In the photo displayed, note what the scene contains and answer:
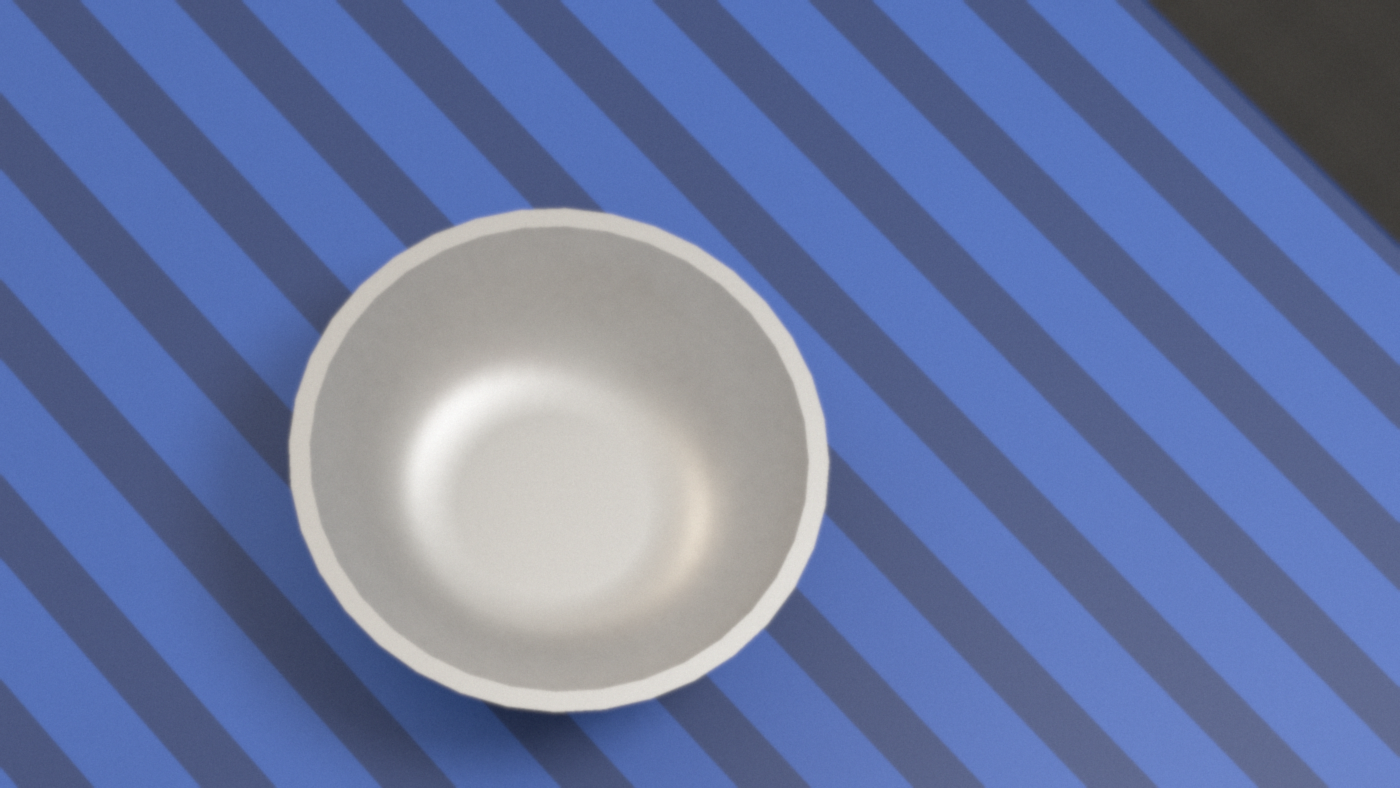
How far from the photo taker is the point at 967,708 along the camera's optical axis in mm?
506

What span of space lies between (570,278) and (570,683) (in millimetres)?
66

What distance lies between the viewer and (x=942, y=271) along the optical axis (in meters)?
0.534

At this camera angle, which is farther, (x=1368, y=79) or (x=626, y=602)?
(x=1368, y=79)

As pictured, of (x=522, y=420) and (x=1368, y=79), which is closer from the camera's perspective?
(x=522, y=420)

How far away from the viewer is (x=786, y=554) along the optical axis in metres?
0.486

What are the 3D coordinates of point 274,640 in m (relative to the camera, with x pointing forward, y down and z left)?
(0.500, 0.038, 0.065)

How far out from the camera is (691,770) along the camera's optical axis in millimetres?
498

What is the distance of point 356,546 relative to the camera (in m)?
0.492

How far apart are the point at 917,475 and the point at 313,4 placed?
127 mm

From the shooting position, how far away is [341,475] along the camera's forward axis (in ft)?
1.624

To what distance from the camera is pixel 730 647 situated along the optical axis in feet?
1.570

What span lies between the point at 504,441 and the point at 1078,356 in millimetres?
95

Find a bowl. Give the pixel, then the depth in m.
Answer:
(558,460), 0.511 m

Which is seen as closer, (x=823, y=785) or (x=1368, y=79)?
(x=823, y=785)

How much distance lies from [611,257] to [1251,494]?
110 millimetres

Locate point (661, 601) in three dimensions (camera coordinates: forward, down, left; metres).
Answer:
(0.502, 0.032, 0.006)

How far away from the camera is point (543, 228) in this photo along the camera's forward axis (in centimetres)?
50.2
